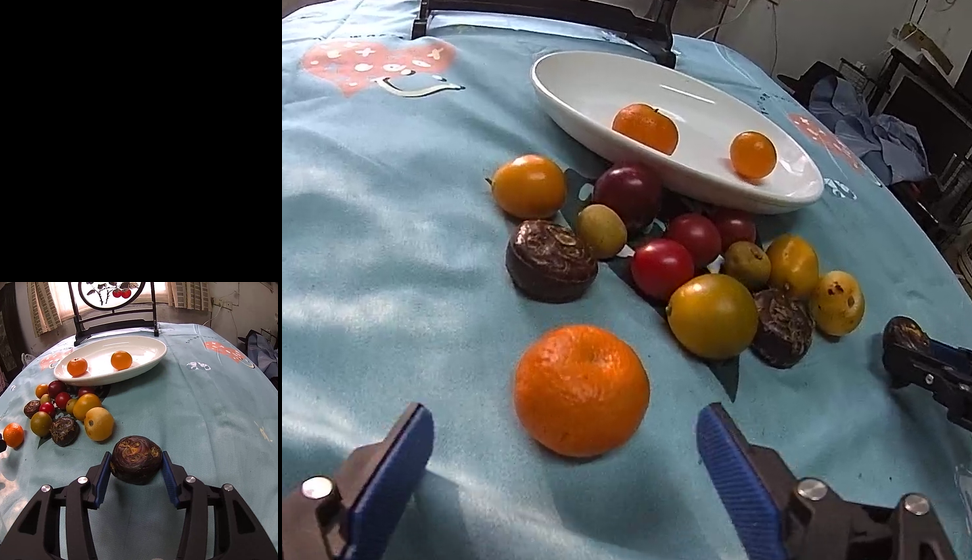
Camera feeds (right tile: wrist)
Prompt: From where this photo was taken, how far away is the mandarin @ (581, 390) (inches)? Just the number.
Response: 4.6

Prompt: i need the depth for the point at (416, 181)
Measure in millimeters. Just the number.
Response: 199

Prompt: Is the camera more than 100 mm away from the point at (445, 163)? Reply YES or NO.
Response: YES

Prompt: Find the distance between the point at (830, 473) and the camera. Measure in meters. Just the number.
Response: 0.163

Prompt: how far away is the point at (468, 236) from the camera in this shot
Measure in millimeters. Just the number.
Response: 187

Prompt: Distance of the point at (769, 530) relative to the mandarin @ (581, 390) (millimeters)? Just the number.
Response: 68

